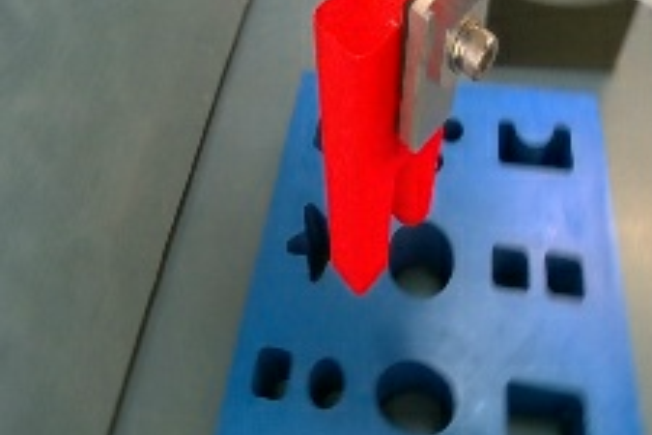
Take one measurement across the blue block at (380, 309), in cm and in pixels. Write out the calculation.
Real size ~ 22.7 cm
Opposite edges: (248, 304), (624, 319)
Size in the image = sqrt((624 - 248)**2 + (319 - 304)**2) = 376 px
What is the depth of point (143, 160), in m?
0.36
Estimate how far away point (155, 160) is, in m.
0.37
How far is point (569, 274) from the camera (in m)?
0.29
